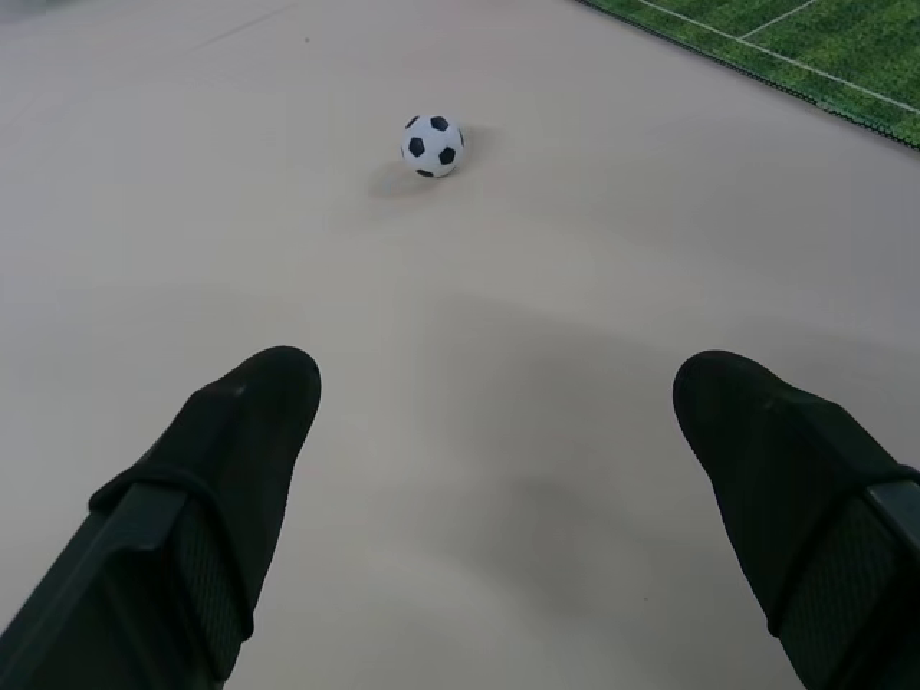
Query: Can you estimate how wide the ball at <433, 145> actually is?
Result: 0.024 m.
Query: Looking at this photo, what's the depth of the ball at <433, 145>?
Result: 0.216 m.
